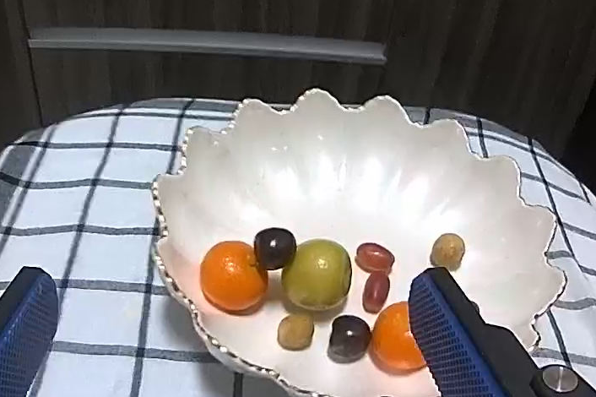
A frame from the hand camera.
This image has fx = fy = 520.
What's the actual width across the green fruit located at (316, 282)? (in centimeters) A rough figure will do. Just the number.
4
